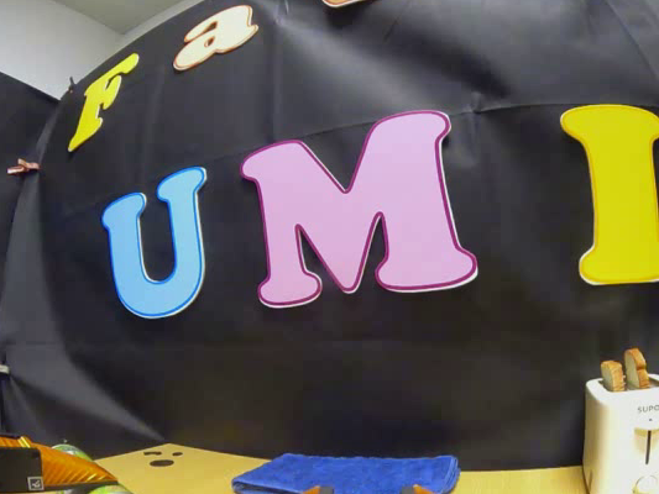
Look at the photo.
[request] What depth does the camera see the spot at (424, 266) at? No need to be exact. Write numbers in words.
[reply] Sixty centimetres
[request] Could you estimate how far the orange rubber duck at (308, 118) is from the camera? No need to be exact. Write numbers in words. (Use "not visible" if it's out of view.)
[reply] not visible
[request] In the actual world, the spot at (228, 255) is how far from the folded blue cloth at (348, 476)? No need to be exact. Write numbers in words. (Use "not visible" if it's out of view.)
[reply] Fifty-two centimetres
